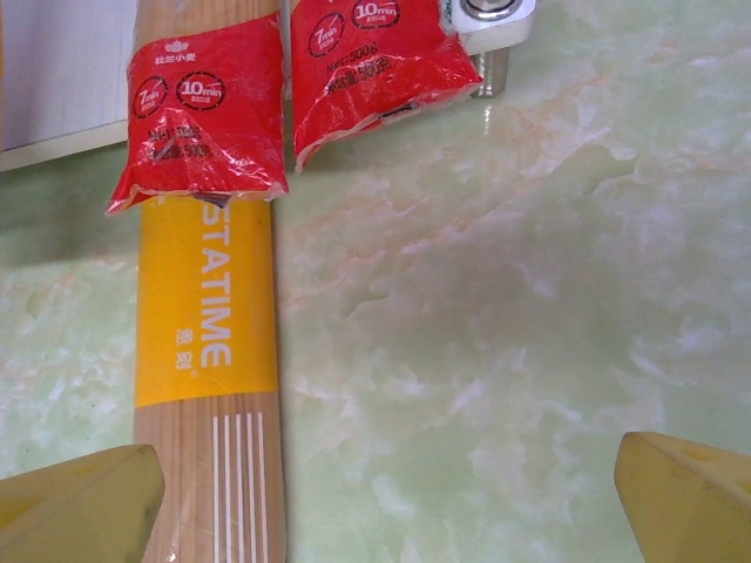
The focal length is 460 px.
true width of the inner red pack at (204, 90): 2.7in
the inner red pack at (204, 90) depth (from camera): 8.0in
